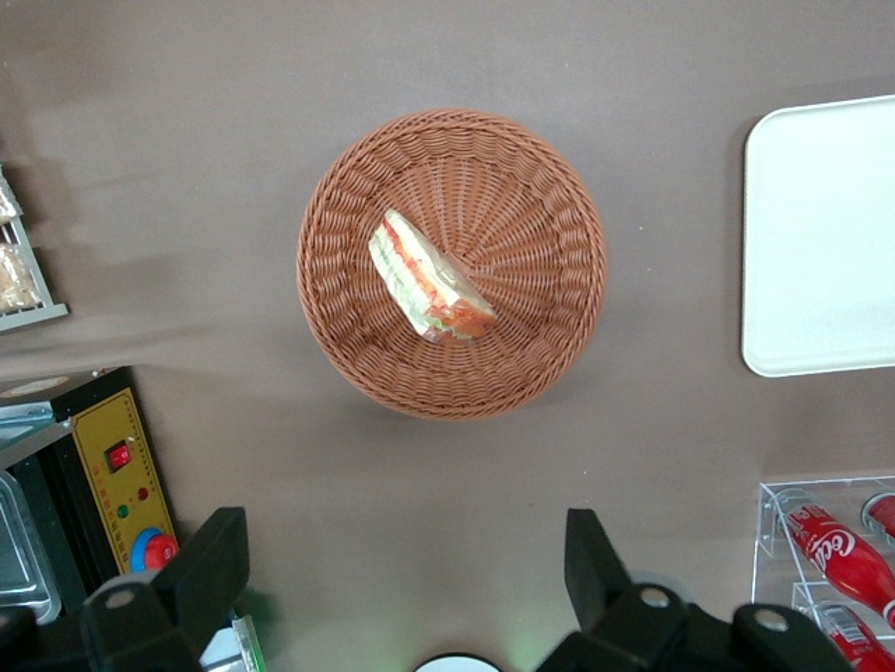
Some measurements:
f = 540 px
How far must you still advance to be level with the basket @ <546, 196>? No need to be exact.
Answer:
Around 39 cm forward.
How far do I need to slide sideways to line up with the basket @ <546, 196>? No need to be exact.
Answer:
Roughly 11 cm to the right.
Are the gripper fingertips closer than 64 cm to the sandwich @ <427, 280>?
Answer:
Yep.
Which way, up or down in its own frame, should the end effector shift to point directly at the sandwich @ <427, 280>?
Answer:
You'd move up.
